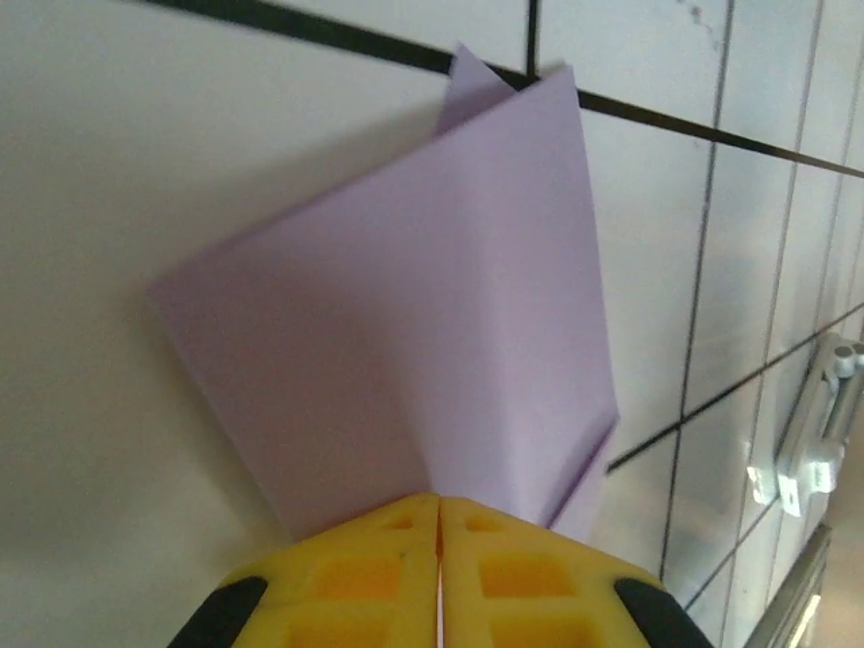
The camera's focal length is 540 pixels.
To bring the fingertips to the paper near (405, 311), the gripper must move 6 mm left, 34 mm up and 16 mm forward.
